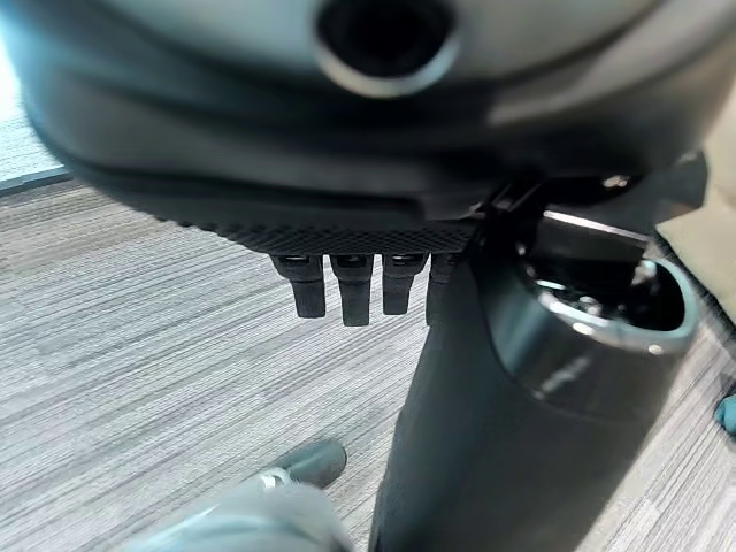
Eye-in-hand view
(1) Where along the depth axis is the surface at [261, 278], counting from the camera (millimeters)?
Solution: ~645 millimeters
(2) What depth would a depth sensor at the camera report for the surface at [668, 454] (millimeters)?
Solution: ~739 millimeters
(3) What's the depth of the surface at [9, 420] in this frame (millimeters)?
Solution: ~493 millimeters
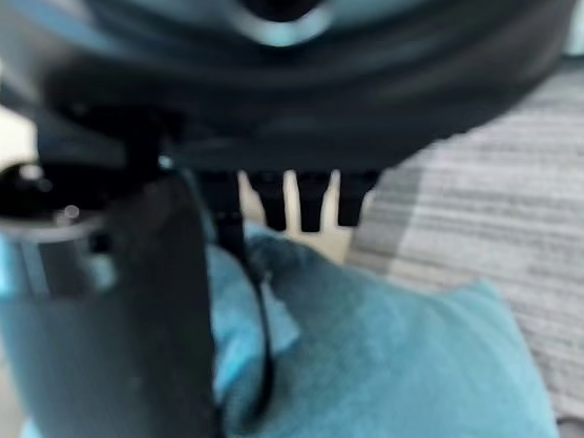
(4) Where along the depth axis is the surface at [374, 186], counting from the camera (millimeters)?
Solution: ~115 millimeters
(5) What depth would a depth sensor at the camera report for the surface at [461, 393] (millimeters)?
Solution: ~158 millimeters
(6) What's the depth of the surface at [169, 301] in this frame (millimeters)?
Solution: ~65 millimeters
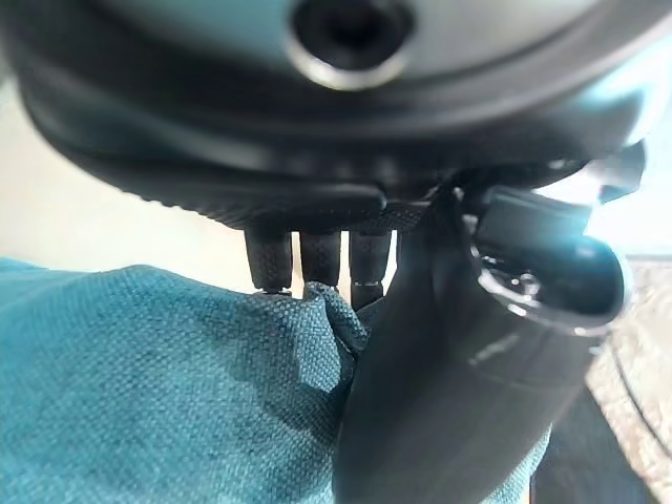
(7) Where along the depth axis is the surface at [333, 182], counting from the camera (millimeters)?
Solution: ~63 millimeters
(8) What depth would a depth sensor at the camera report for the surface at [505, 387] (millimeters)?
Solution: ~65 millimeters
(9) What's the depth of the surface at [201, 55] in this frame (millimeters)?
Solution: ~47 millimeters
